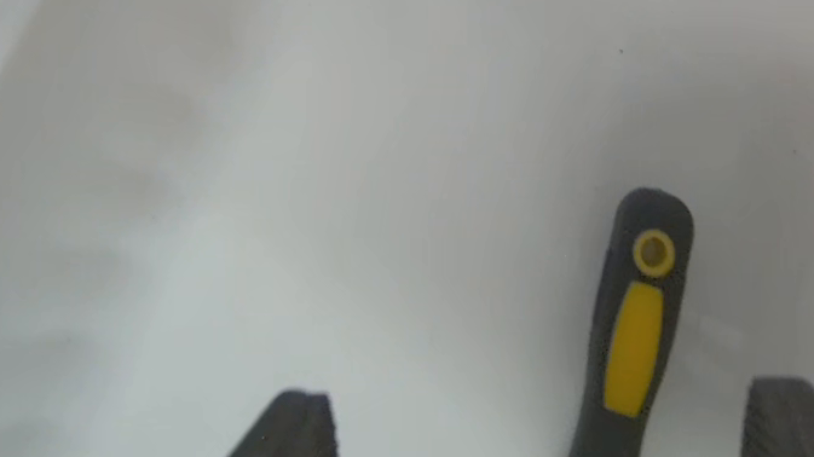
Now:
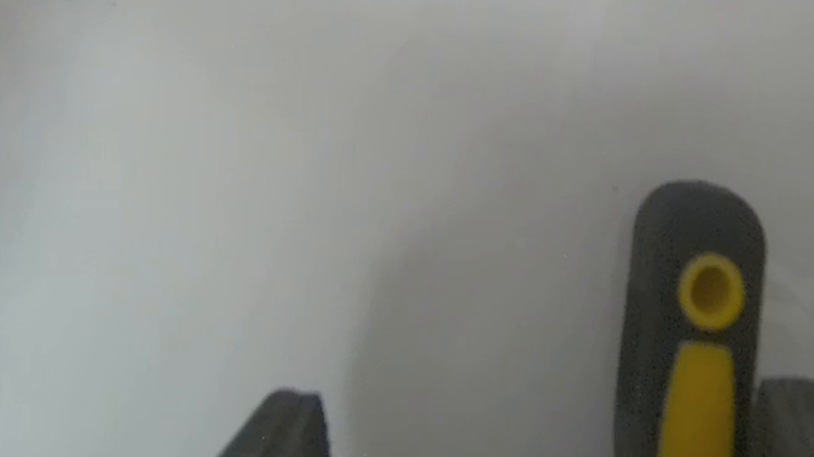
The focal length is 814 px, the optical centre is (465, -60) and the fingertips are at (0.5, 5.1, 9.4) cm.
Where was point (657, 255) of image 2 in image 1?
[623, 229]
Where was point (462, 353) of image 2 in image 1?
[497, 278]
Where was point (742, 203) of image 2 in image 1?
[681, 203]
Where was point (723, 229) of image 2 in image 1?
[667, 217]
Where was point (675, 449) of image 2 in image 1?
[621, 347]
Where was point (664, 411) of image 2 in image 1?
[616, 323]
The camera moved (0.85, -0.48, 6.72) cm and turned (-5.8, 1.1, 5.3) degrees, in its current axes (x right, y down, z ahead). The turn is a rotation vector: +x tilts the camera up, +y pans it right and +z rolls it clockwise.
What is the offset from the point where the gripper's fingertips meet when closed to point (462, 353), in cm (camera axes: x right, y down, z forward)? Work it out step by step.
In image 1: (497, 278)
Lens distortion: small
Without the rotation = (497, 278) rotated by (5.8, -1.1, -5.3) degrees = (507, 181)
Shift in y = 181 − 353 = -172 px
Pixels from centre = 181 − (-60) = 241 px
Depth = (focal length × move down − pixels from centre × move ahead) / shift = (814 × (-0.48) − 241 × 6.72) / (-172) = (-390.72 − 1619.52) / (-172) = -2010.24 / (-172) = 11.7 cm
Right of the camera ≈ -0.1 cm
Down from the camera ≈ 5.6 cm
Offset = (right, down, depth) − fingertips = (-0.1, 5.6, 11.7) − (0.5, 5.1, 9.4) = (-0.6, 0.5, 2.3) cm
Is that point where the fingertips would close? no
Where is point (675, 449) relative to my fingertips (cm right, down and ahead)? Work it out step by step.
In image 1: (621, 347)
Lens distortion: small
Without the rotation = (621, 347) rotated by (5.8, -1.1, -5.3) degrees = (630, 233)
Shift in y = 233 − 449 = -216 px
Pixels from centre = 233 − (-60) = 293 px
Depth = (focal length × move down − pixels from centre × move ahead) / shift = (814 × (-0.48) − 293 × 6.72) / (-216) = (-390.72 − 1968.96) / (-216) = -2359.68 / (-216) = 10.9 cm
Right of the camera ≈ 2.8 cm
Down from the camera ≈ 6.4 cm
Offset = (right, down, depth) − fingertips = (2.8, 6.4, 10.9) − (0.5, 5.1, 9.4) = (2.3, 1.3, 1.5) cm
Is that point where the fingertips would close? maybe
